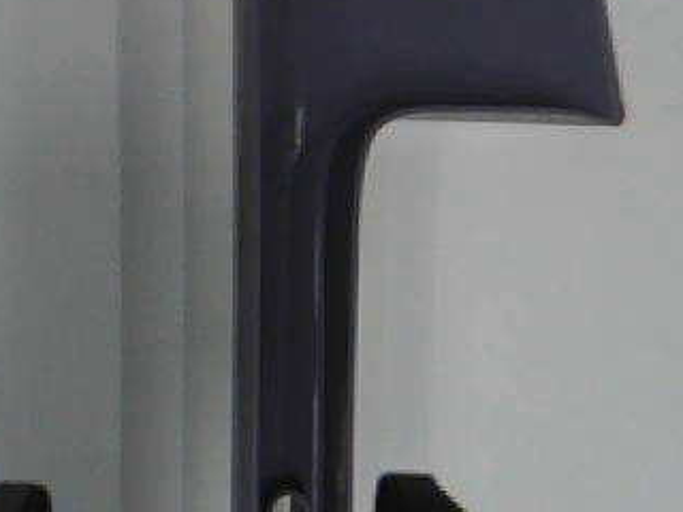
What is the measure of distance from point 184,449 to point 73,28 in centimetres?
11.8

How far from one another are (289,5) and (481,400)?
0.422ft

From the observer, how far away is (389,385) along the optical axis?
0.310m

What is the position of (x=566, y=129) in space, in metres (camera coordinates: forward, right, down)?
(0.330, 0.067, -0.038)

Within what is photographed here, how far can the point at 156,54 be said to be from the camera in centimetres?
28.4

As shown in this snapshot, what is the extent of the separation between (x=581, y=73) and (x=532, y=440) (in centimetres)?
11.0

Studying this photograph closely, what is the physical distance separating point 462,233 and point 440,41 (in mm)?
56

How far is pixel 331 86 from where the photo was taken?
0.290 m

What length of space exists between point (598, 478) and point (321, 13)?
6.52 inches

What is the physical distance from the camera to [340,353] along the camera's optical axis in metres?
0.294

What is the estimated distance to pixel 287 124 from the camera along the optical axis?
285 mm

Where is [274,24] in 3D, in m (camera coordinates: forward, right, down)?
(0.284, -0.018, -0.062)

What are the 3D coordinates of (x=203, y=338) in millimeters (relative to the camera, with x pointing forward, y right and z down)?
(290, -38, 23)

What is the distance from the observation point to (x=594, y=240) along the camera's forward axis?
1.101 feet

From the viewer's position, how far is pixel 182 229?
0.942 ft

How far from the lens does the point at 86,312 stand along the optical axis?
0.277 m

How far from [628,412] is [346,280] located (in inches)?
4.19

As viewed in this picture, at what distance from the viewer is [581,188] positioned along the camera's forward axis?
33.3 cm
